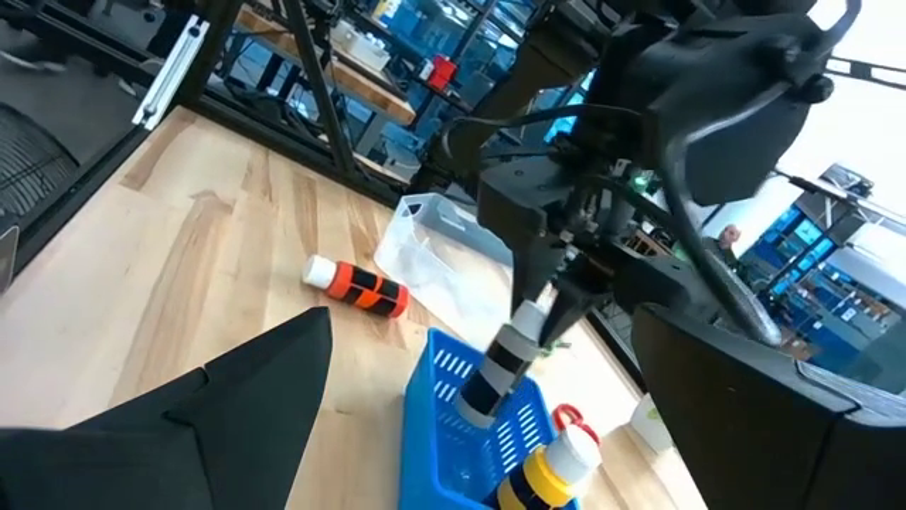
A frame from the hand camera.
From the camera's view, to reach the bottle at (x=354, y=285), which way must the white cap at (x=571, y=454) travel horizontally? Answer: Left.
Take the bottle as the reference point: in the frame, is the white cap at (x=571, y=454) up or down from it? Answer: Down.
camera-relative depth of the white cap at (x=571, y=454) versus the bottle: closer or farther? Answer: Closer.
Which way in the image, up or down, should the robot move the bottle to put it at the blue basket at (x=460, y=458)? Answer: Down.
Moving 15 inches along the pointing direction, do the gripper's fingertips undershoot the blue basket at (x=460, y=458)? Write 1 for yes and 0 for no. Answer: 0
